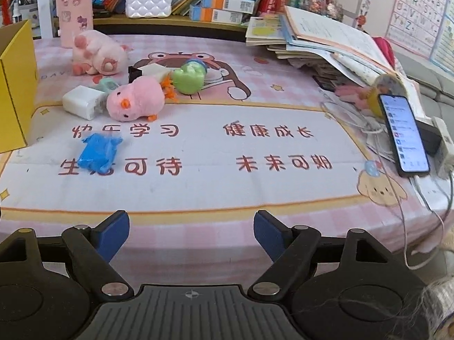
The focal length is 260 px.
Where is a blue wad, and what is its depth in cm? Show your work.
Location: (99, 152)
Opposite edges: (84, 146), (115, 158)
Span in the image = sqrt((115 - 84)^2 + (158 - 146)^2) = 33 px
Physical span: about 3.5 cm
Distance from the camera = focal length * physical span / span in the image = 260 * 3.5 / 33 = 27.6 cm
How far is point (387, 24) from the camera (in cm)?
88.2
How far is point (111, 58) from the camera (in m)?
0.405
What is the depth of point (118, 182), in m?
0.257
